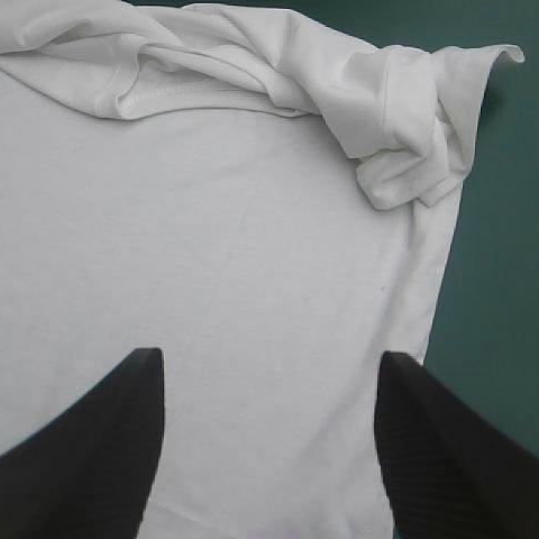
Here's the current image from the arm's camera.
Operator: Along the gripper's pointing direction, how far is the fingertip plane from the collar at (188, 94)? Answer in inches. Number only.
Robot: 15
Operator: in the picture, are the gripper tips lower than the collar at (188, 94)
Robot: yes
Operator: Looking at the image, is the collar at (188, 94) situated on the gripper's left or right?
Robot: left
